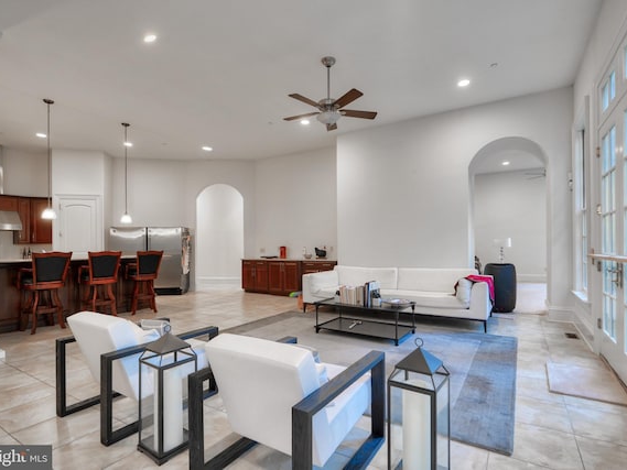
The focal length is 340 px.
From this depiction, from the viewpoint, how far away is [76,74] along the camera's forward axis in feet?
14.4

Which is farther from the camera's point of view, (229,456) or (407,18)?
(407,18)

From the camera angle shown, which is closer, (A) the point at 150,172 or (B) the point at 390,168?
(B) the point at 390,168

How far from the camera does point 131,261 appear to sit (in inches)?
244

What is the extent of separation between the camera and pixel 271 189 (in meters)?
8.66

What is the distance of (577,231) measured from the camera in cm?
435

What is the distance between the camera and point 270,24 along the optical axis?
11.1 feet

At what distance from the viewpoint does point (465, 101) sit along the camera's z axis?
16.8ft

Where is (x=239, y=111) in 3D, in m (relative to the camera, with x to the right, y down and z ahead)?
(-1.21, -2.04, 5.64)

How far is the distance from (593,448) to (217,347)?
2.15m

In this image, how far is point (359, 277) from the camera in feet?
19.5

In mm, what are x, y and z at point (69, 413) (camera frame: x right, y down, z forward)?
(-1674, 1232, 2408)

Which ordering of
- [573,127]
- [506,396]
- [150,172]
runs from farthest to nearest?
[150,172] > [573,127] > [506,396]

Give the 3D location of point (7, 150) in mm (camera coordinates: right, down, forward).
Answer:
(-6594, -1832, 7597)

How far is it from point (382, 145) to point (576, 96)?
114 inches

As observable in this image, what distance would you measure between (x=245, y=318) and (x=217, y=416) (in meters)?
3.07

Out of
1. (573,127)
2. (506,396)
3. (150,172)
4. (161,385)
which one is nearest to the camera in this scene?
(161,385)

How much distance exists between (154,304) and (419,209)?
494cm

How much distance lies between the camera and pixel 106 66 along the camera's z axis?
420cm

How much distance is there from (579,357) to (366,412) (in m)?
2.45

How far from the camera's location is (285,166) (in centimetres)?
840

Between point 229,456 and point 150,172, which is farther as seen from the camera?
point 150,172

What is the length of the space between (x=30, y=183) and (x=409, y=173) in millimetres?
8254
